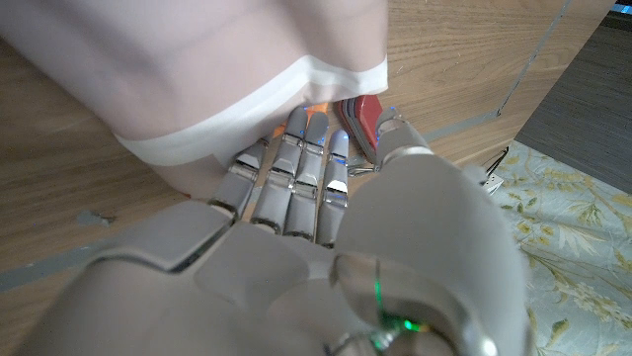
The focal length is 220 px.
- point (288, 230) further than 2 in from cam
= Yep
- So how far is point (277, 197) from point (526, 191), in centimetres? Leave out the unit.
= 84.2
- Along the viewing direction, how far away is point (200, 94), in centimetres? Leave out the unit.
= 11.0
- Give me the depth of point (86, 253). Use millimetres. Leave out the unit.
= 178
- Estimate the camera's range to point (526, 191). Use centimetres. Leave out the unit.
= 65.6
